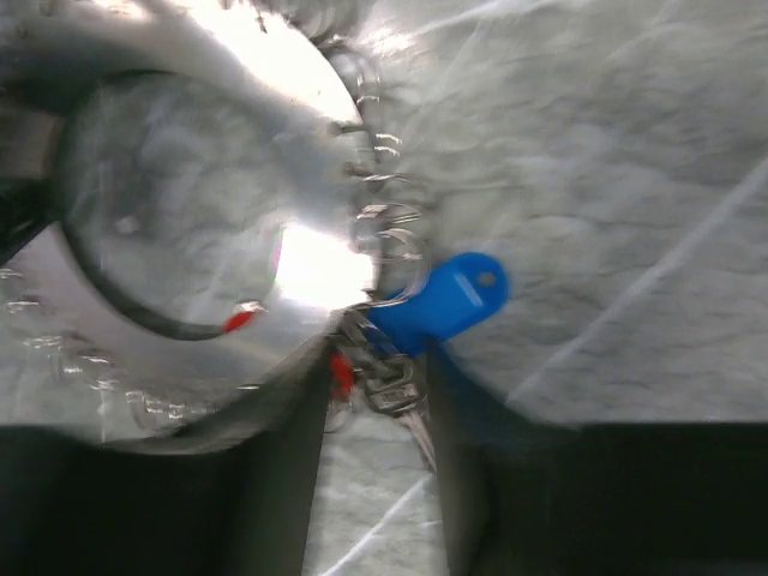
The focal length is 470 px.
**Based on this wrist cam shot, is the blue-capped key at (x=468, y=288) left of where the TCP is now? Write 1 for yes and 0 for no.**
0

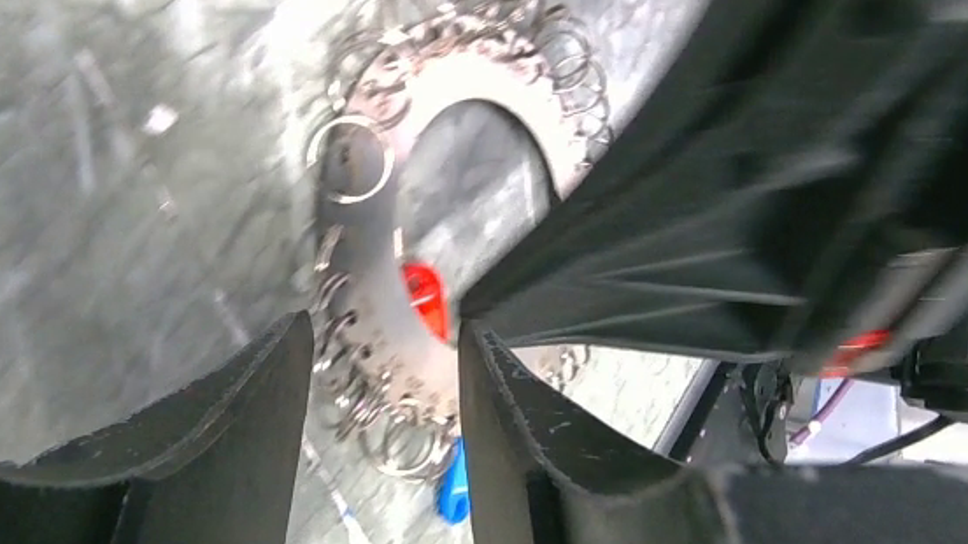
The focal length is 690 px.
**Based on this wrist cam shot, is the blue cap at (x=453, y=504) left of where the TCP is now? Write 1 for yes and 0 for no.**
0

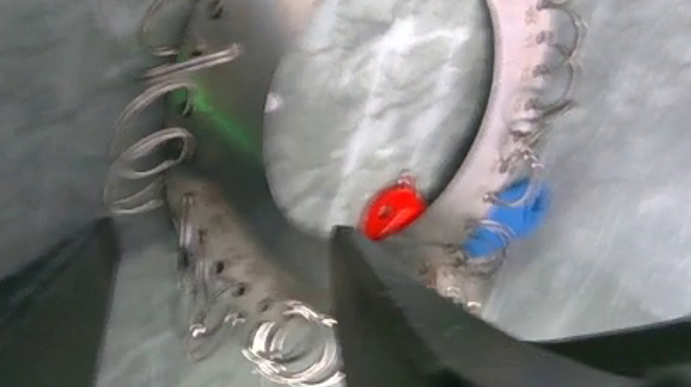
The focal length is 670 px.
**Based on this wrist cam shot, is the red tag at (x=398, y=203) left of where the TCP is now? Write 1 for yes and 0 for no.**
0

